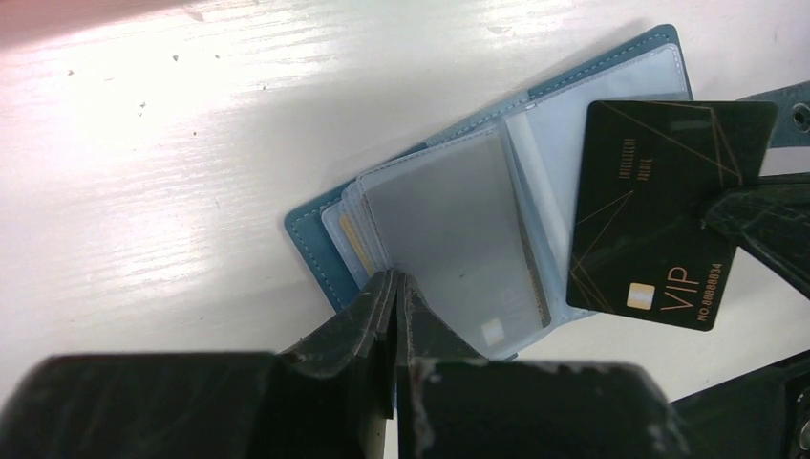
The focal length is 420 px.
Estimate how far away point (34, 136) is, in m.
0.119
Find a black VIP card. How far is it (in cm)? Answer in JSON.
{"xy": [659, 191], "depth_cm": 14.5}
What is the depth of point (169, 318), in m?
0.143
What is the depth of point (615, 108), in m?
0.145
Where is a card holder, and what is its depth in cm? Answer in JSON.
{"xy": [310, 239], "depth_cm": 14.7}
